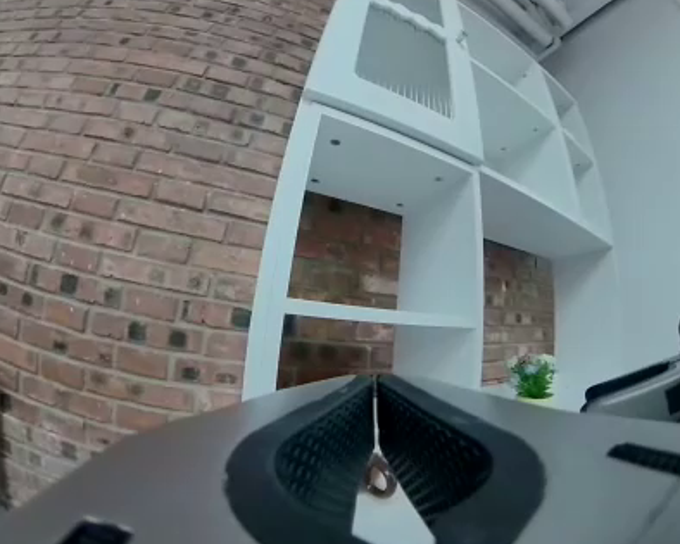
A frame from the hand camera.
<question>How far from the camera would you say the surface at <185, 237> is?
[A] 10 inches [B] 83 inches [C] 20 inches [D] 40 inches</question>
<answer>[C]</answer>
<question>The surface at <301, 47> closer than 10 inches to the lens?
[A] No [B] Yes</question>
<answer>[A]</answer>
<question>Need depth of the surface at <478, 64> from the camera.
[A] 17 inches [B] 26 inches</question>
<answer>[A]</answer>
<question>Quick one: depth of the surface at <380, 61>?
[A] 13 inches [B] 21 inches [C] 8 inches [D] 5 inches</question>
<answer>[A]</answer>
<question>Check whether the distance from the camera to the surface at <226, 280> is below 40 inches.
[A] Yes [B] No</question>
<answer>[A]</answer>
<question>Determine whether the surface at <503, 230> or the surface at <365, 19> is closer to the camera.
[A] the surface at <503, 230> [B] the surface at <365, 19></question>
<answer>[B]</answer>
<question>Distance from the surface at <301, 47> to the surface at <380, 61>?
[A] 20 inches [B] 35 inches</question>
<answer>[A]</answer>
